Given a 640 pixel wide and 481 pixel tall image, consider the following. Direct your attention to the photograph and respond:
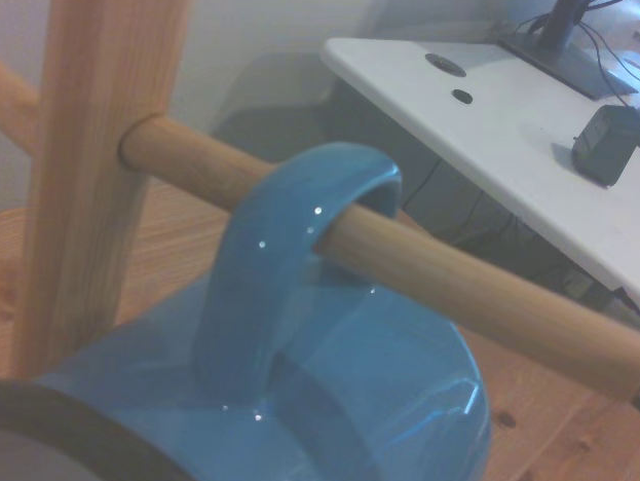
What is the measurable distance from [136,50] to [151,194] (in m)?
0.373

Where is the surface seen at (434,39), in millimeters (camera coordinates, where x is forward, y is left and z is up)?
(1163, -208, 367)

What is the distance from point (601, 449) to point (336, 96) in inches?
29.90

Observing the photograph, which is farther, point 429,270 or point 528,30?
point 528,30

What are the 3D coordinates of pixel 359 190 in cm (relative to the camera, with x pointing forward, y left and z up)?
(9.2, -0.6, 0.7)

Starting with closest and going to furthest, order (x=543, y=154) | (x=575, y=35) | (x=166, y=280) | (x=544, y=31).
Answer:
(x=166, y=280) → (x=543, y=154) → (x=544, y=31) → (x=575, y=35)

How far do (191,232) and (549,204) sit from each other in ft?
1.354

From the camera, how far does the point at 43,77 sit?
9.4 cm

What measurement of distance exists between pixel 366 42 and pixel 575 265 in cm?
42.0

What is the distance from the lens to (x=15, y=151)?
28.14 inches

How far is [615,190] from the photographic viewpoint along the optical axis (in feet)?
2.575

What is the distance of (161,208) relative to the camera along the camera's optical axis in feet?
1.453

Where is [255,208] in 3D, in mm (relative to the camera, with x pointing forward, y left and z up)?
(84, 9, 4)

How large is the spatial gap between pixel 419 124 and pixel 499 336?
661mm

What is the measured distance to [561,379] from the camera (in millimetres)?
467

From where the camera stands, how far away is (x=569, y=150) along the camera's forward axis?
33.08 inches

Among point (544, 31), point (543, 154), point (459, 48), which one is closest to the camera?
point (543, 154)

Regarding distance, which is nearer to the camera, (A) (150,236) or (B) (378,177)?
(B) (378,177)

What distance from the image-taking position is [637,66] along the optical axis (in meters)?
1.532

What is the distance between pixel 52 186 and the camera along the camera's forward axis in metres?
0.101

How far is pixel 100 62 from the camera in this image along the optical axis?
0.288 ft

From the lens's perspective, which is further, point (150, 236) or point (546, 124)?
point (546, 124)

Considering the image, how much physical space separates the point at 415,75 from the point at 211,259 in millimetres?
520
